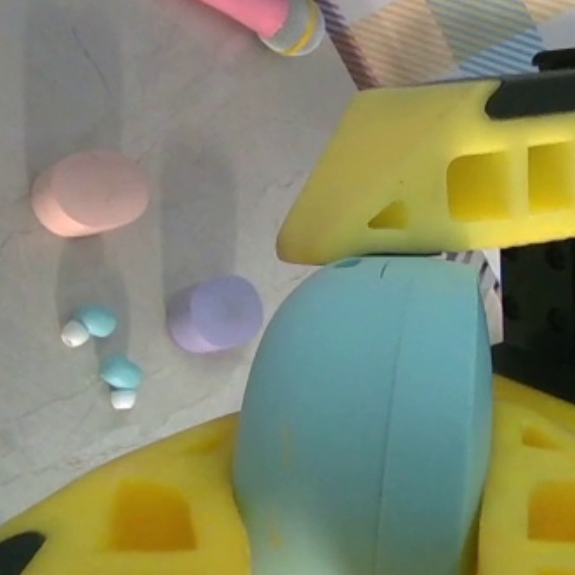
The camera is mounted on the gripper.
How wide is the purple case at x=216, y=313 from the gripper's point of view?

around 4.1 cm

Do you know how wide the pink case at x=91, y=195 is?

around 4.1 cm

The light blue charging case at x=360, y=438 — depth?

around 6.4 cm

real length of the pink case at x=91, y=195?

around 5.9 cm

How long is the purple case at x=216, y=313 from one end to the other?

around 5.8 cm

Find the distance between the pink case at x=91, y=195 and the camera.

around 34.0 cm

